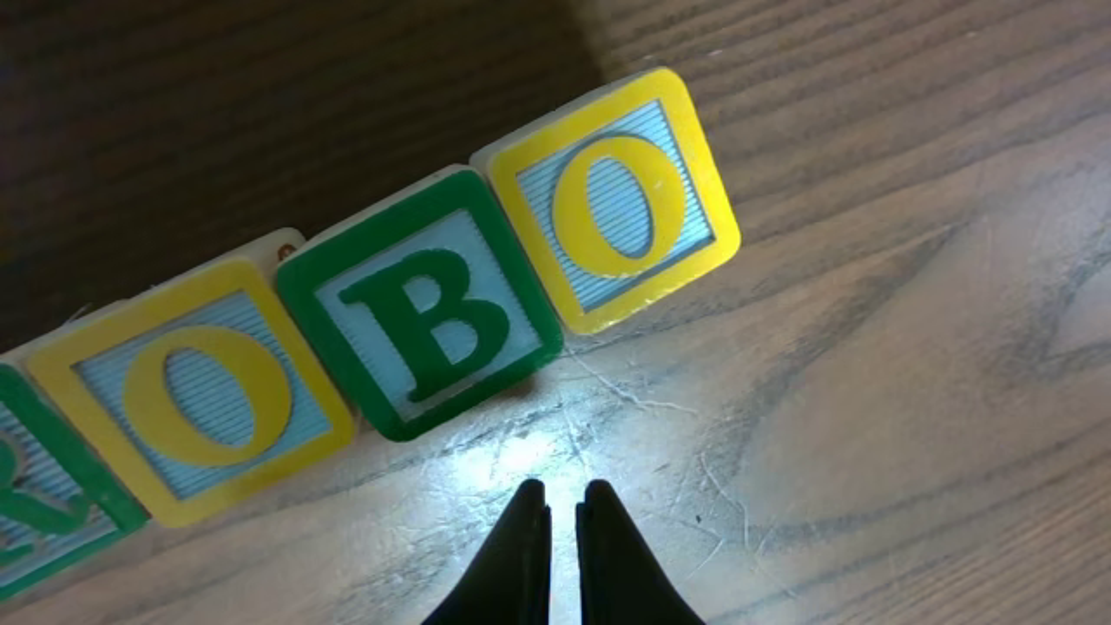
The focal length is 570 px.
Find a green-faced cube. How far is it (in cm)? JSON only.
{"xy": [72, 513], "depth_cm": 7.3}
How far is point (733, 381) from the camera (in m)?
0.128
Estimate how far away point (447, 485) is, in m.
0.118
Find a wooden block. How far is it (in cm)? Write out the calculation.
Location: (603, 172)
Opposite edges: (567, 104), (668, 292)
Apparent size = √((668 - 567)² + (292 - 104)²) = 213 px
Actual size ≈ 3.0 cm
Distance = focal length × actual size / apparent size = 570 × 3.0 / 213 = 8.0 cm
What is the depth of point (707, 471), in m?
0.133
